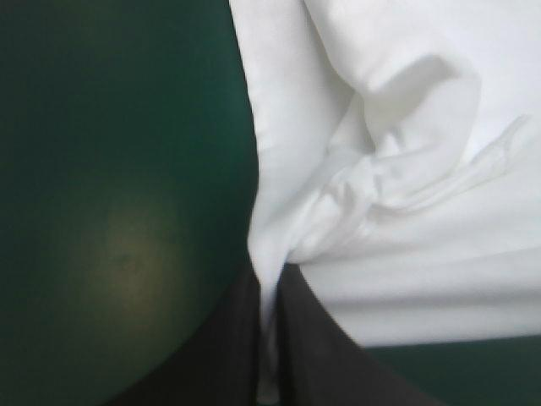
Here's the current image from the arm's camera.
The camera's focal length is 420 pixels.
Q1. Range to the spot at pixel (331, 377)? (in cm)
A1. approx. 6.5 centimetres

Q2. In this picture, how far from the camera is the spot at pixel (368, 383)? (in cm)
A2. approx. 6.4 centimetres

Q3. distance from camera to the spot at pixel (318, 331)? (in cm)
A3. approx. 8.1 centimetres

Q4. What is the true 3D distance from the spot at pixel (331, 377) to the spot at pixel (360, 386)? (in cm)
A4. approx. 0.5 centimetres

